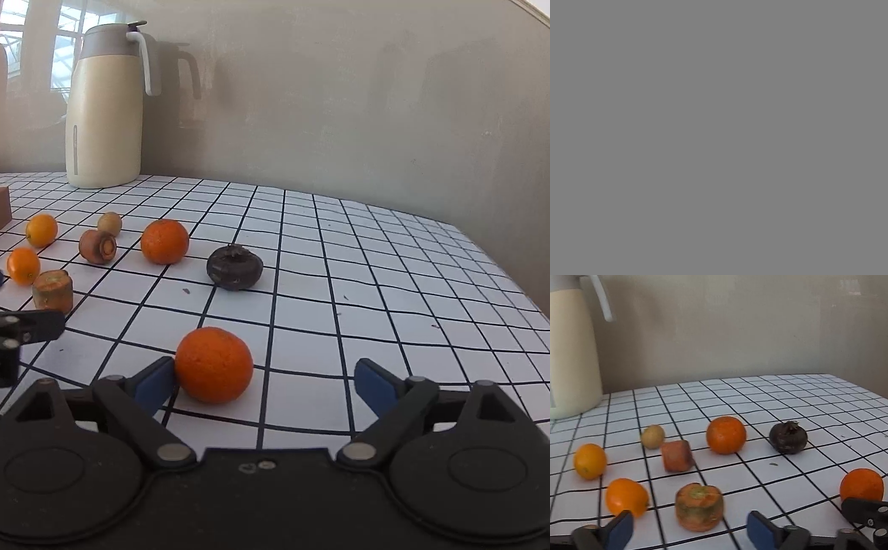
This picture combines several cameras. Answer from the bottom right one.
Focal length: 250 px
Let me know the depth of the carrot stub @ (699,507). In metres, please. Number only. 0.159
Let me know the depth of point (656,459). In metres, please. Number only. 0.256
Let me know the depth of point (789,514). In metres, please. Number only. 0.182
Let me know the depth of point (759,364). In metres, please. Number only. 0.623
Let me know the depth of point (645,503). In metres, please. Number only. 0.173
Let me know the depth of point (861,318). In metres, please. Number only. 0.692
